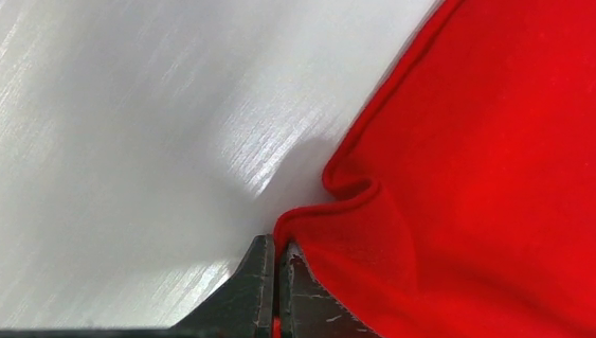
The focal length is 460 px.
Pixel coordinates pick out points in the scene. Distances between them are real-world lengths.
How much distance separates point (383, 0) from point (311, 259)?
0.273 feet

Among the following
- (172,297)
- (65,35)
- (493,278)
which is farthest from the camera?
(493,278)

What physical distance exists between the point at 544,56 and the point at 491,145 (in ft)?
0.11

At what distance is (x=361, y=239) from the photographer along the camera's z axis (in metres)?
0.15

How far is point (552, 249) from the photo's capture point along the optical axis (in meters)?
0.17

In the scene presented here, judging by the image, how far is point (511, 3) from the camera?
0.15 m

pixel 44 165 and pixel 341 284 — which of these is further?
pixel 341 284

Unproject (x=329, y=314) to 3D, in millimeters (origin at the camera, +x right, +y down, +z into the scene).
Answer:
(6, 28, 86)

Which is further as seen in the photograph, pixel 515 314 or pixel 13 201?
pixel 515 314

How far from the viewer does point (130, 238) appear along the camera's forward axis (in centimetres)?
13.5

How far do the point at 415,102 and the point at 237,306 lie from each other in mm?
93

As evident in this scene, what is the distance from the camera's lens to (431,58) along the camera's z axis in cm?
14.9

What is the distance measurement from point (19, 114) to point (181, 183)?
4.6 centimetres

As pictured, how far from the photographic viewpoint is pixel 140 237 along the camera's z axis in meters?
0.14

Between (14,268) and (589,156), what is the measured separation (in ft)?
0.64

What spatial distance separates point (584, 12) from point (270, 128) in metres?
0.11

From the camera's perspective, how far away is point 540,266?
0.17 m

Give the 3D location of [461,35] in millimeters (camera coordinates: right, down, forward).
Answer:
(51, -42, 149)

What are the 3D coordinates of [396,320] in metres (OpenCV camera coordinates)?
(0.035, 0.055, 0.164)

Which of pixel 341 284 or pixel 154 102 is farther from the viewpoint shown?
pixel 341 284

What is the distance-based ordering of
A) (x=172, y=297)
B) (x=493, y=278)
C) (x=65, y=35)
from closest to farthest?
1. (x=65, y=35)
2. (x=172, y=297)
3. (x=493, y=278)

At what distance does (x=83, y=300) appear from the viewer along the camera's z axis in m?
0.14

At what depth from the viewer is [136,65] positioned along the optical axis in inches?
4.79
